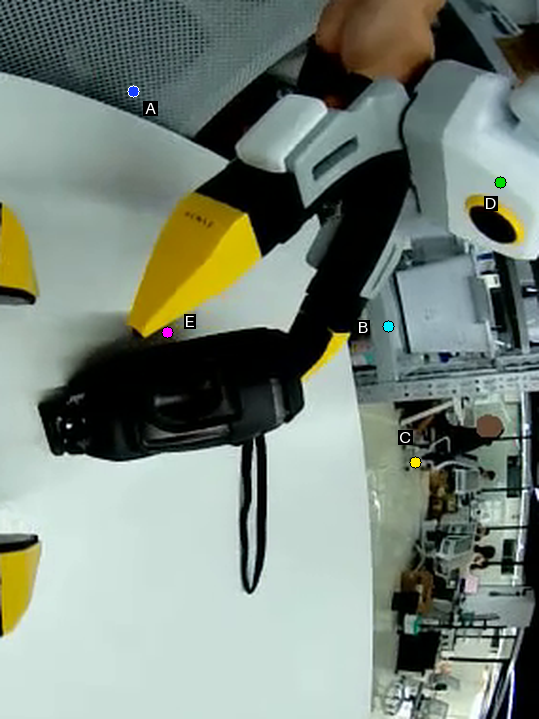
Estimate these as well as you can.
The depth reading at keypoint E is 23.1cm.
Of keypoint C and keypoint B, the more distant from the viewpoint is keypoint C.
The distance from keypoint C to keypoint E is 464.1cm.
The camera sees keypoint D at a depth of 12.2cm.
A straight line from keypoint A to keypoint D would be 25.3cm long.
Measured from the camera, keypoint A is 23.8cm away.
